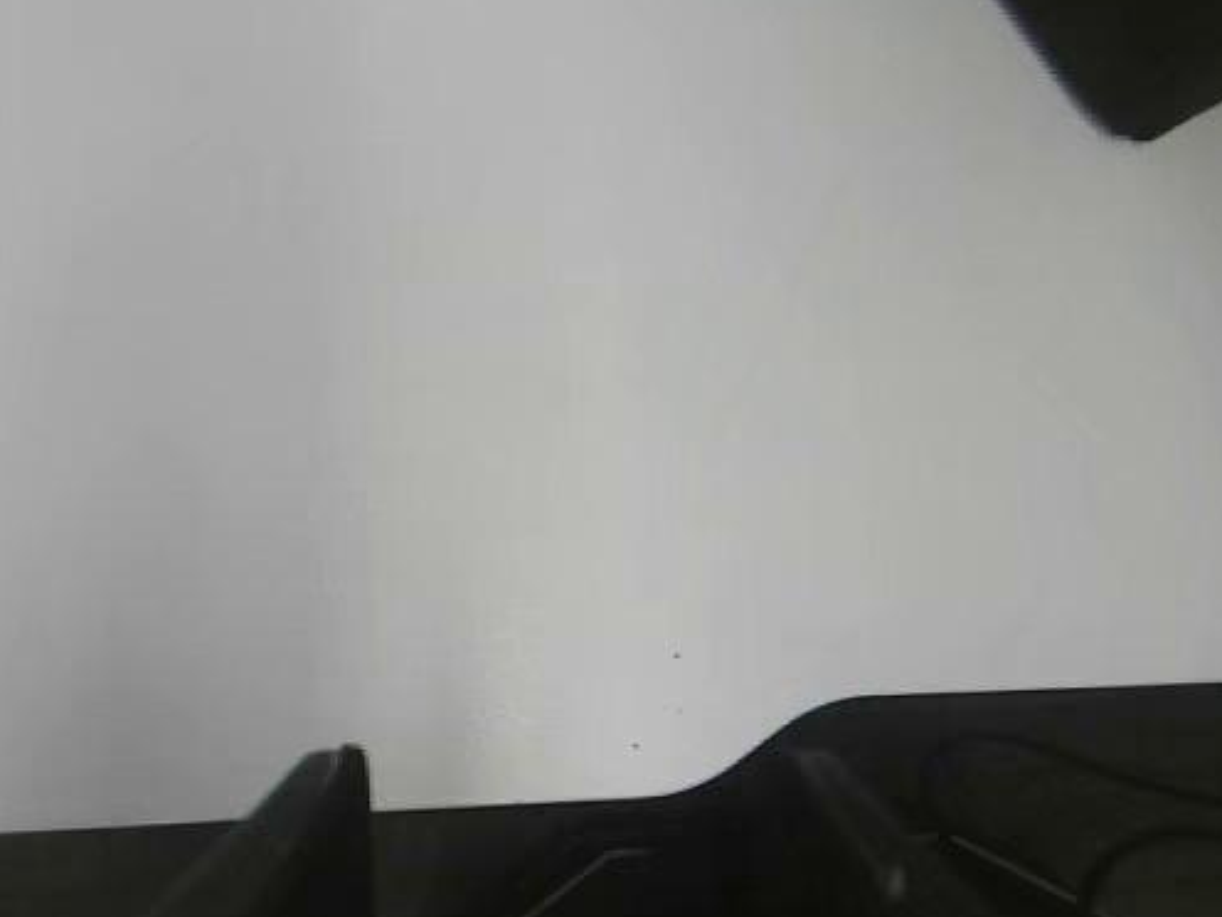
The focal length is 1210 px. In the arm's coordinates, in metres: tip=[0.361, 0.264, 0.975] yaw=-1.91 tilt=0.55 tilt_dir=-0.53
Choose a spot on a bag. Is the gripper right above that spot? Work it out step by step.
Bag: pixel (1164, 40)
Going straight down, the gripper lands at: (467, 772)
Gap right in the image ≈ 0.185 m
Gap up in the image ≈ 0.198 m
Image right, in the arm's axes = (cos(yaw), sin(yaw)) = (cos(-1.91), sin(-1.91)) = (-0.333, -0.943)
Image up, in the arm's axes = (-sin(yaw), cos(yaw)) = (0.943, -0.333)
Move = gap right · image right + gap up · image up = 0.185 · (-0.333, -0.943) + 0.198 · (0.943, -0.333) = (0.125, -0.240) m
Target = tip + move = (0.361, 0.264) + (0.125, -0.240) = (0.486, 0.024) m
Length of the move = √(0.125² + (-0.240)²) = 0.271 m
Lined up (within 0.02 m)? 0.271 ≥ 0.02, so no
